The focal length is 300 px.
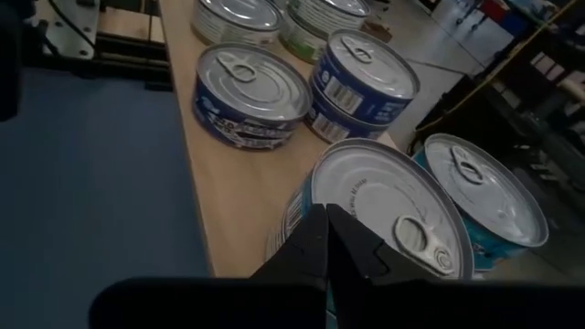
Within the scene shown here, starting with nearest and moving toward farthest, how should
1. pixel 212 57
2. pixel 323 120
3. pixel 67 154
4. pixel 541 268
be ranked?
1. pixel 212 57
2. pixel 323 120
3. pixel 67 154
4. pixel 541 268

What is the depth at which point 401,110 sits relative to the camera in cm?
22.6

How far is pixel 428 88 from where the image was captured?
9.515ft

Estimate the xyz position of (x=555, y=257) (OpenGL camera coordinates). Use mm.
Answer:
(1662, -582, -1882)

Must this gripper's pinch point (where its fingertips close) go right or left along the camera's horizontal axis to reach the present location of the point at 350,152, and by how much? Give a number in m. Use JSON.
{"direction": "right", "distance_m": 0.020}

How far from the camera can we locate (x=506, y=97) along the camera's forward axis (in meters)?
2.051

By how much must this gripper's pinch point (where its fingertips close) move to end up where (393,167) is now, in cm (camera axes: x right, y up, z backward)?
(4.6, 1.8, -6.1)

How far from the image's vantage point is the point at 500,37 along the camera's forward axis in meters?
4.762

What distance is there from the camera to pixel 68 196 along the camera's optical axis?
0.283 metres

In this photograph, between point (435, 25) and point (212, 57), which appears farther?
point (435, 25)

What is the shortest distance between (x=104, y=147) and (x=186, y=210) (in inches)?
4.66

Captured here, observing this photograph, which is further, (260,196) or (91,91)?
(91,91)

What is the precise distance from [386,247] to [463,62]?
15.027ft

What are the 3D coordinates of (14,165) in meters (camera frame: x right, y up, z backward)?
(-0.269, 0.000, -0.282)

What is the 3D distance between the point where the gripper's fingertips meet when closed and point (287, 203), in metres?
0.068

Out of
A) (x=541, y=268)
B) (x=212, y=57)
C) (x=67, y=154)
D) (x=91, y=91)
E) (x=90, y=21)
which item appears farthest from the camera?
(x=541, y=268)

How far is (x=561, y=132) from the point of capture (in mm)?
2058

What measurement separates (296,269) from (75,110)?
1.293ft

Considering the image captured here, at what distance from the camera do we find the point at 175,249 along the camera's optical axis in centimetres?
29.1

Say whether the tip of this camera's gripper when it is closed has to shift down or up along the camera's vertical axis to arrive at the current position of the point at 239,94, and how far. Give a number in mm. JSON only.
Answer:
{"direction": "up", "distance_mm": 66}

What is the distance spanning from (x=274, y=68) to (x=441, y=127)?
212.3 centimetres

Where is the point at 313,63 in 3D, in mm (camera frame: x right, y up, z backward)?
(21, 112, -324)

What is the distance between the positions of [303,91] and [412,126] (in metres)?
2.255

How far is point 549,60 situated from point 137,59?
2.770m

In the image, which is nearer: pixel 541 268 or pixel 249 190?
pixel 249 190

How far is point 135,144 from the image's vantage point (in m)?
0.348

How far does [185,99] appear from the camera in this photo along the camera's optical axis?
21.8 centimetres
